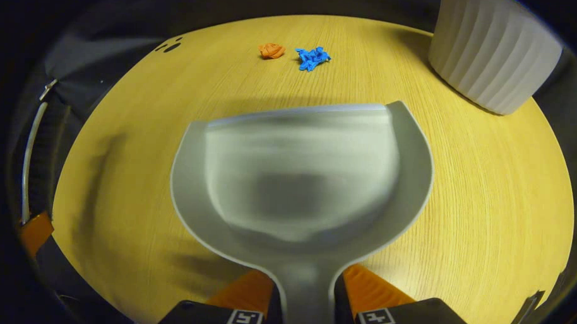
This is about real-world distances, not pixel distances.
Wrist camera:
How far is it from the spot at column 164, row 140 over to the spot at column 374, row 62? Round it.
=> My estimate is 0.31 m.
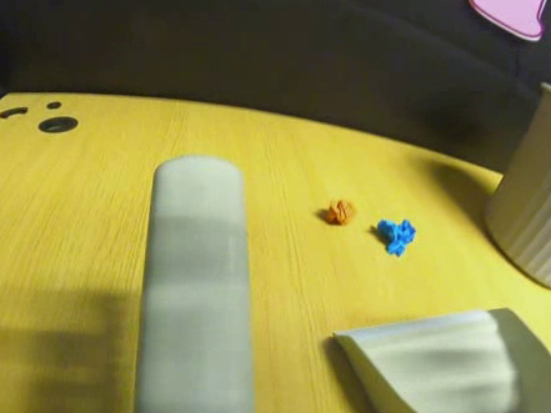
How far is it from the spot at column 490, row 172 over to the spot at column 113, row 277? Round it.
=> My estimate is 0.75 m.
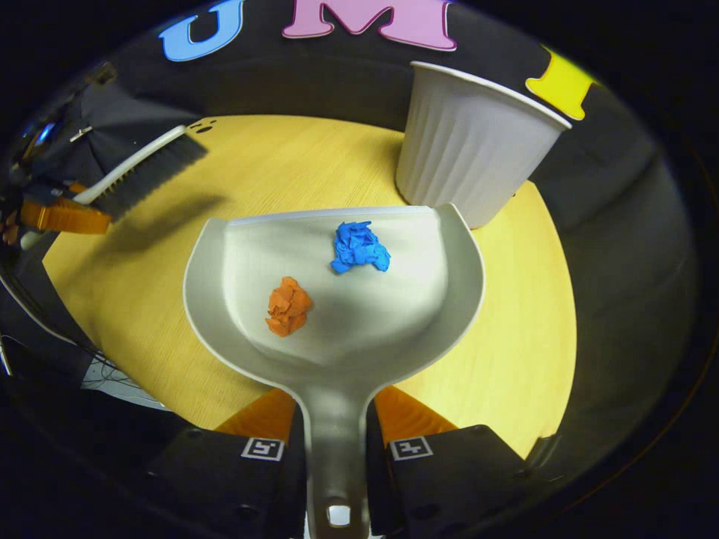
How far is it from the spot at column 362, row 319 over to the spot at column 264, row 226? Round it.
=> My estimate is 0.12 m.
